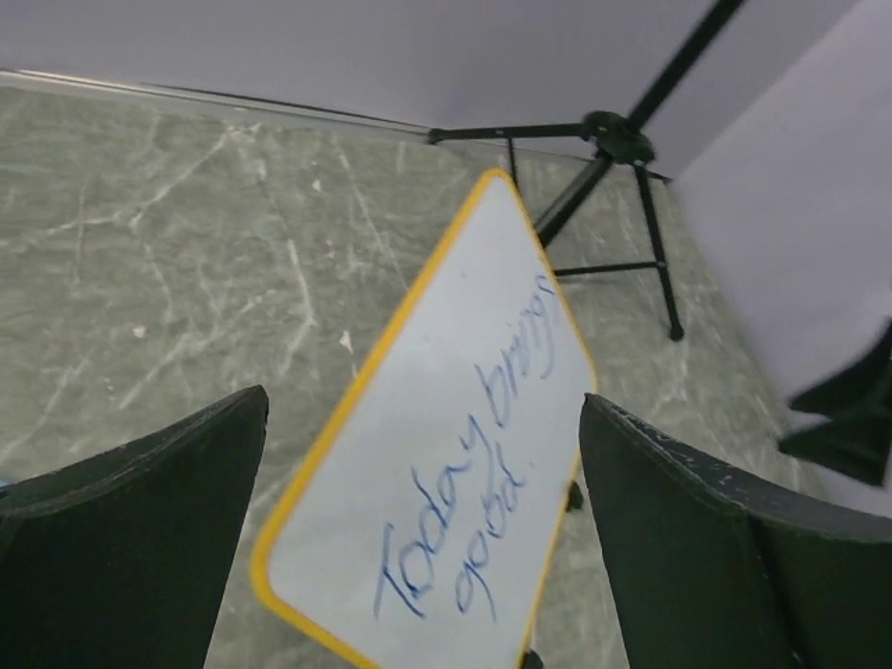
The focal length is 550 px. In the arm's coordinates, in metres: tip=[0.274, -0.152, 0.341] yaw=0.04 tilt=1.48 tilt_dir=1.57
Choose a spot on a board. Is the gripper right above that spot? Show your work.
Board: pixel (404, 547)
Where the gripper would land: (305, 531)
Offset right in the picture ≈ 0.067 m
Offset up in the picture ≈ 0.009 m, after correcting for the viewing angle (in raw pixels, the point is below the landing spot)
Picture right, in the arm's axes = (cos(yaw), sin(yaw)) = (cos(0.04), sin(0.04)) = (0.999, 0.040)
Picture up, in the arm's axes = (-sin(yaw), cos(yaw)) = (-0.040, 0.999)
Move = offset right · picture right + offset up · picture up = 0.067 · (0.999, 0.040) + 0.009 · (-0.040, 0.999) = (0.067, 0.012) m
New position = tip + move = (0.274, -0.152) + (0.067, 0.012) = (0.341, -0.140) m
Distance to move = √(0.067² + 0.012²) = 0.068 m
Lined up (within 0.02 m)? 0.068 ≥ 0.02, so no
